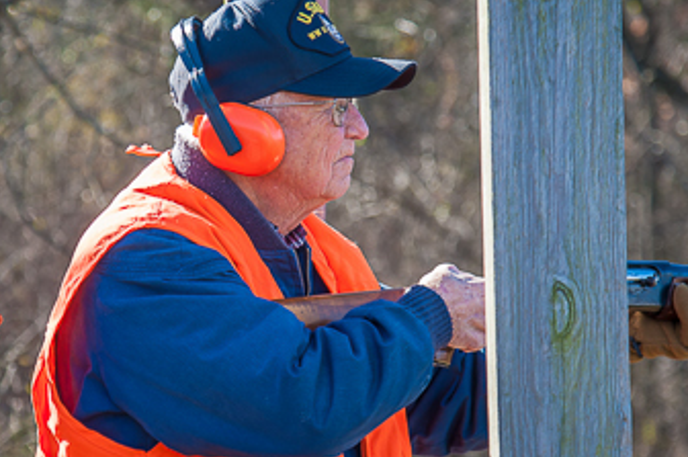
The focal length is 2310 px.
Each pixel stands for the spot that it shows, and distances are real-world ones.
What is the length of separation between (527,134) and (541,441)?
570mm

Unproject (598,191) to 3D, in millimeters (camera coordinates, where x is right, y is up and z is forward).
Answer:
(475, 69, 4339)

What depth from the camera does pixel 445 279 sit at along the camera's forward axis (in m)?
5.14

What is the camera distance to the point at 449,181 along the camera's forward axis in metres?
17.5

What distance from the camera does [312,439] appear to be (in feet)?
14.2

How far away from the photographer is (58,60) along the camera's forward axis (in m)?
15.0

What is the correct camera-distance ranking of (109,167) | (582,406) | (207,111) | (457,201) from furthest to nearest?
(457,201)
(109,167)
(207,111)
(582,406)

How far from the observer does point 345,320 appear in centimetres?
474

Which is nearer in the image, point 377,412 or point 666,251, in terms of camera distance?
point 377,412

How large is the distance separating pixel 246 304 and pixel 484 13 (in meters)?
0.73

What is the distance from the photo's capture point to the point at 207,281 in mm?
4593

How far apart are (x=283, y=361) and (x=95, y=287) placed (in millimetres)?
583

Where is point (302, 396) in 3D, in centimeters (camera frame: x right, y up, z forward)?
(-8, -31, 429)

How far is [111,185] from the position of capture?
1472 centimetres

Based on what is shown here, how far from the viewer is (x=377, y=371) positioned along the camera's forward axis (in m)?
4.51

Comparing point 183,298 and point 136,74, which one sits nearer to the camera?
point 183,298

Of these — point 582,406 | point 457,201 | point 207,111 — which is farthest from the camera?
point 457,201

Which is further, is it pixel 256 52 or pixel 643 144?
pixel 643 144

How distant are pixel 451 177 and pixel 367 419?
1306cm

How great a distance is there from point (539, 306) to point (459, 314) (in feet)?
2.60

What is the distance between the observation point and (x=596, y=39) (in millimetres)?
4374

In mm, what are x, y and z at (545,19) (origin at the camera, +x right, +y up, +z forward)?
(375, 389, 4331)

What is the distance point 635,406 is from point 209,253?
13.8 metres
